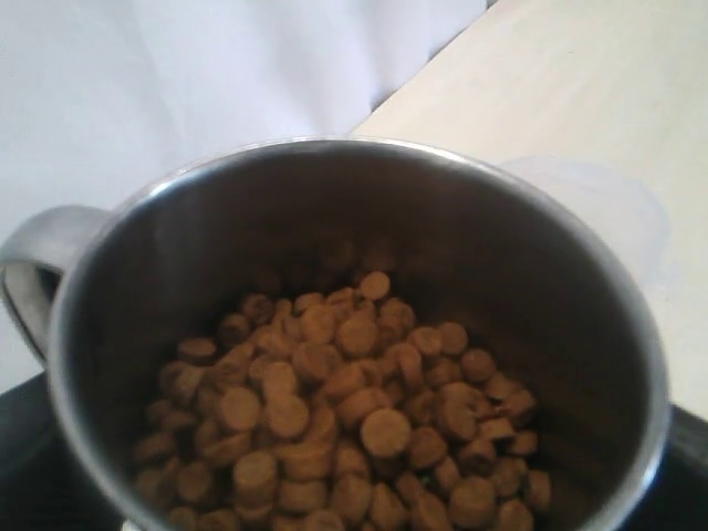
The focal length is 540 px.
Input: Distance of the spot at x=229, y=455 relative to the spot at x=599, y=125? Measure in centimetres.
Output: 48.8 cm or so.
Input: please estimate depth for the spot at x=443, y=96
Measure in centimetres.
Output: 54.6 cm from the camera.
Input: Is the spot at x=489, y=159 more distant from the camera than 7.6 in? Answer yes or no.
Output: Yes.
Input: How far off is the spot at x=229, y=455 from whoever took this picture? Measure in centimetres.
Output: About 6.7 cm.
